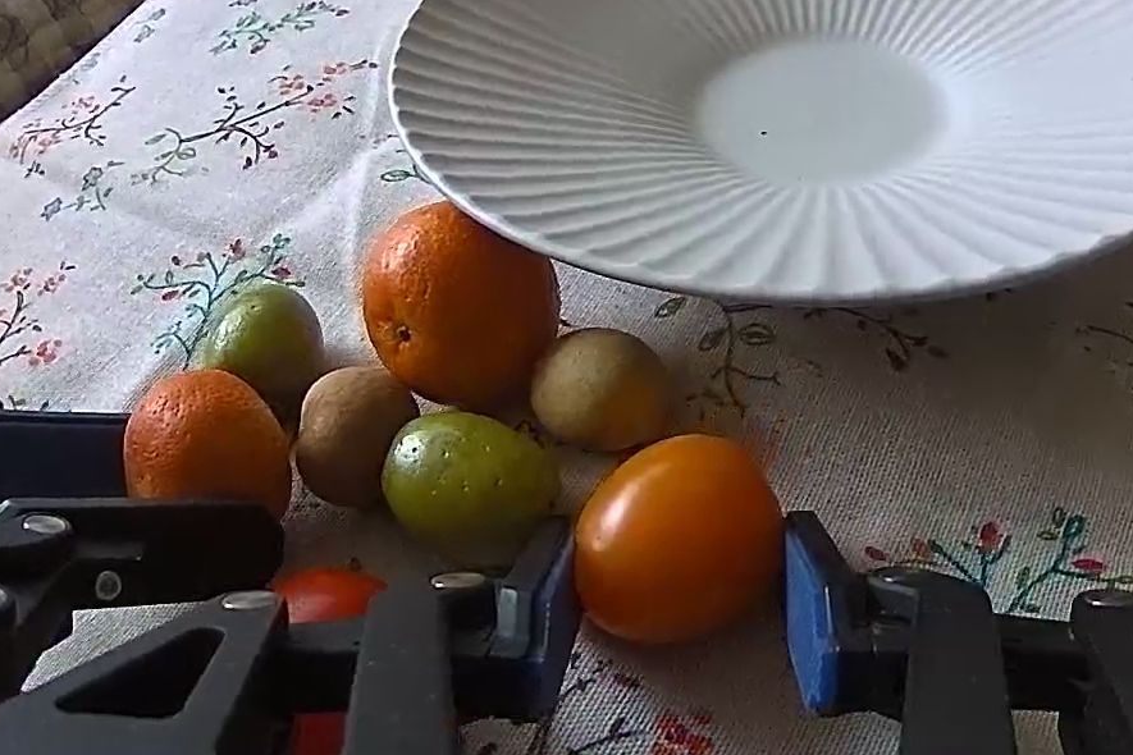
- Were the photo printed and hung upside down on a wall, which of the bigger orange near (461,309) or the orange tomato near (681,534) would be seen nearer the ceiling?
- The orange tomato.
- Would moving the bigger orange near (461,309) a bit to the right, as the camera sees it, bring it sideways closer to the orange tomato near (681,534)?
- Yes.
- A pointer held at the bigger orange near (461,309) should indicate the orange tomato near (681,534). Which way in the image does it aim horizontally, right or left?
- Right.
